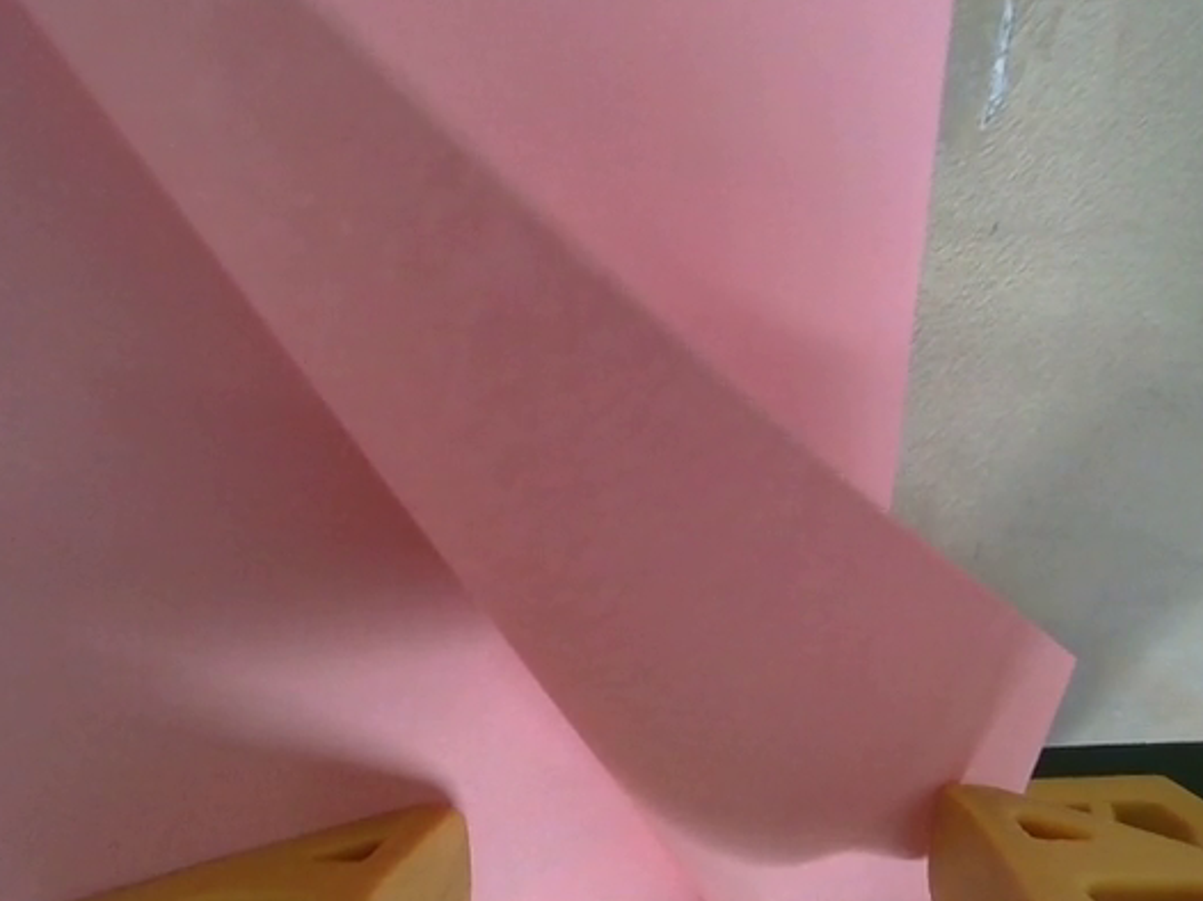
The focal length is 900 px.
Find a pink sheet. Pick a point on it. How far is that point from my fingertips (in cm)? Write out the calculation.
Where the fingertips would meet: pixel (686, 829), depth ≈ 9.4 cm
Pink sheet: pixel (712, 659), depth ≈ 8.0 cm
Ahead = object depth − fingertip depth = 8.0 − 9.4 = -1.4 cm
Right of the fingertips ≈ 0.2 cm
Down from the fingertips ≈ -2.0 cm
Straight-line distance = √(ahead² + right² + down²) = √((-1.4)² + 0.2² + (-2.0)²) = 2.4 cm
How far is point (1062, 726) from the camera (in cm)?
19.1
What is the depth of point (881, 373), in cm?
10.4
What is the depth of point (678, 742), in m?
0.084
